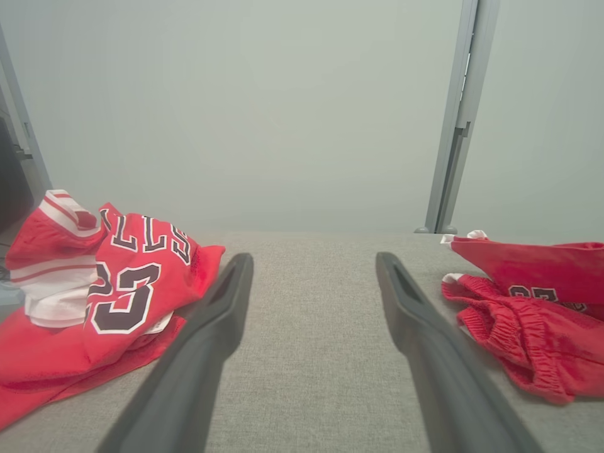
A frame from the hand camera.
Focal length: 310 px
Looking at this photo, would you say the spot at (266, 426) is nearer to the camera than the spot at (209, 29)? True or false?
True.
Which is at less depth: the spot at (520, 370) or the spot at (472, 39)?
The spot at (520, 370).
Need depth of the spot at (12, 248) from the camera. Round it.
27 cm.
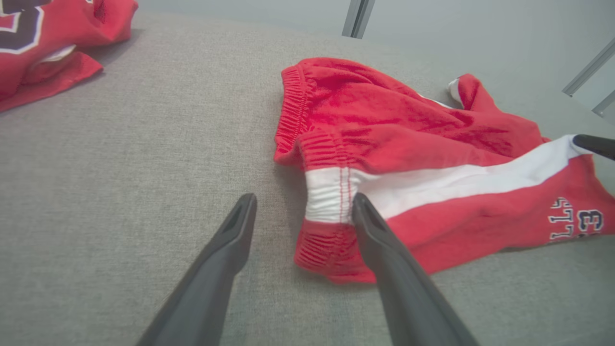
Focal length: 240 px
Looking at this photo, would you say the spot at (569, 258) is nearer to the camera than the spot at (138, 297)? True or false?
False.
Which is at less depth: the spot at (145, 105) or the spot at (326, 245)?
The spot at (326, 245).
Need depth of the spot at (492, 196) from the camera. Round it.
14 cm.
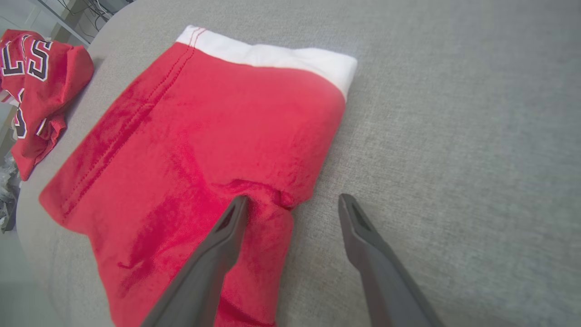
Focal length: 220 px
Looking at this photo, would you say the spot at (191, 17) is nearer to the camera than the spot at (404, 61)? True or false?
False.
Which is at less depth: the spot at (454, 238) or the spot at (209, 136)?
The spot at (454, 238).
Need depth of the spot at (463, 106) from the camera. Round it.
11 cm.
